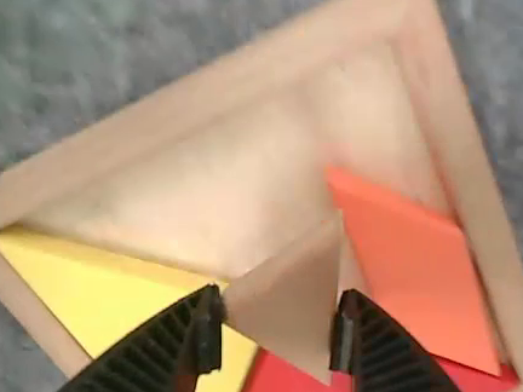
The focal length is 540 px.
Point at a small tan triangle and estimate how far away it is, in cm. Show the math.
Pixel: (281, 304)
Opposite edges: (225, 290), (335, 300)
Apparent size = √((335 - 225)² + (300 - 290)²) = 110 px
True size ≈ 2.5 cm
Distance = focal length × true size / apparent size = 540 × 2.5 / 110 = 12.3 cm
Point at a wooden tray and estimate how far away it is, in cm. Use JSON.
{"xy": [200, 178], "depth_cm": 13.0}
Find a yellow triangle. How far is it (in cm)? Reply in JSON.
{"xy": [103, 293], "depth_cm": 13.7}
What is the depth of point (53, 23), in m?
0.116
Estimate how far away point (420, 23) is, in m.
0.107
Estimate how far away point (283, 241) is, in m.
0.138
